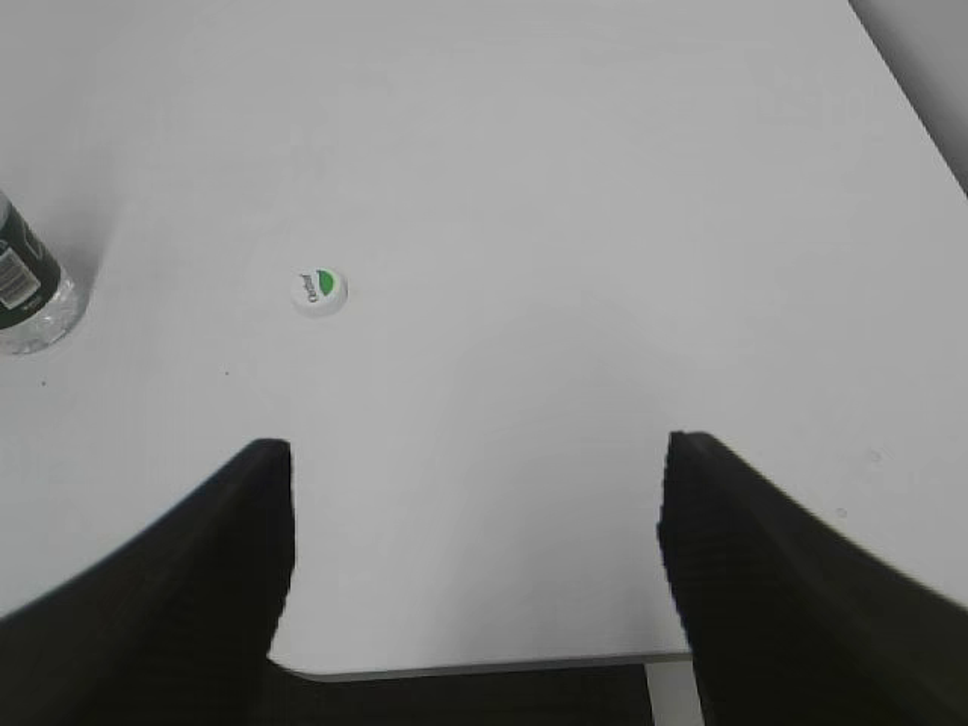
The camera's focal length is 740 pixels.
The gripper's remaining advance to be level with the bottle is 10.9 in.
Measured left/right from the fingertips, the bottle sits 9.0 in left.
